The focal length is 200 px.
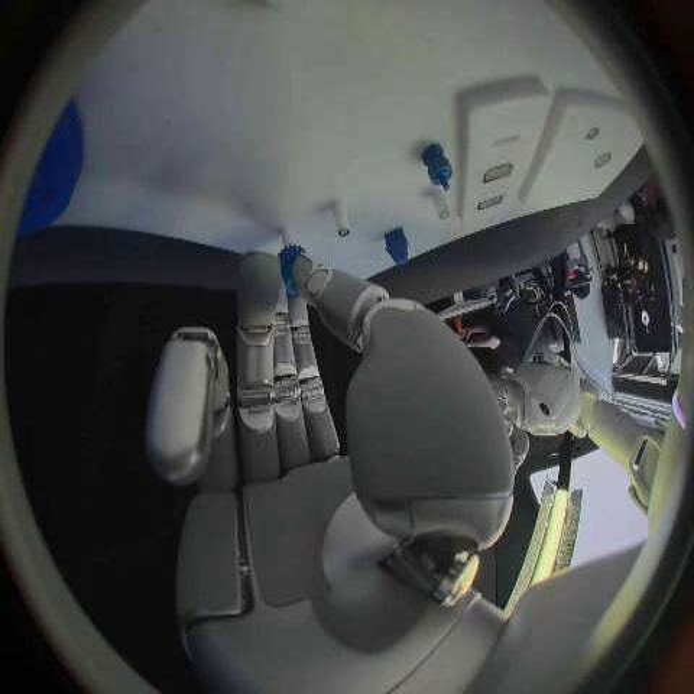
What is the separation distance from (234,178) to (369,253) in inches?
5.88

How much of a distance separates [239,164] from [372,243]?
0.135m

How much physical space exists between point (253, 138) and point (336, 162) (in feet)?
0.145

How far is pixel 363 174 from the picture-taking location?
98 mm

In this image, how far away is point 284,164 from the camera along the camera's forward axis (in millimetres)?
80

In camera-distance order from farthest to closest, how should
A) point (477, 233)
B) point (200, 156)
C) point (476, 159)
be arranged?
point (477, 233)
point (476, 159)
point (200, 156)

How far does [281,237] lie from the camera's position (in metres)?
0.135

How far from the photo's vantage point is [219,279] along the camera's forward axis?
0.159 metres

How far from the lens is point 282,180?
8.8 centimetres

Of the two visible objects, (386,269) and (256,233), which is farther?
(386,269)

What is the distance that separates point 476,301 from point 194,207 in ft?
5.528

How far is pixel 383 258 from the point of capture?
0.216 meters

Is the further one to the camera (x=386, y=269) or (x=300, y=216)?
(x=386, y=269)

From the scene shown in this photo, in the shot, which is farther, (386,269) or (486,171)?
(386,269)

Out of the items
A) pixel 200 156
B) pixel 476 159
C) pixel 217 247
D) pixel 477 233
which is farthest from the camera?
pixel 477 233

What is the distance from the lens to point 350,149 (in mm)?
81

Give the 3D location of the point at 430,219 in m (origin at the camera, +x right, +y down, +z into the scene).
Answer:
(0.082, -0.095, 0.154)

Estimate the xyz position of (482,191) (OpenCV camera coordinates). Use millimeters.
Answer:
(109, -96, 108)

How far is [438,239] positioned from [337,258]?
0.389 ft

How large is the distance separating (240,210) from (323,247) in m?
0.082

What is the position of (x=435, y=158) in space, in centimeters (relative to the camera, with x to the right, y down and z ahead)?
(5.4, -8.5, 8.3)

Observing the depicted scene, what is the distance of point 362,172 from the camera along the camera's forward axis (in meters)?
0.097

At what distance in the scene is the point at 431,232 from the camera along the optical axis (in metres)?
0.177
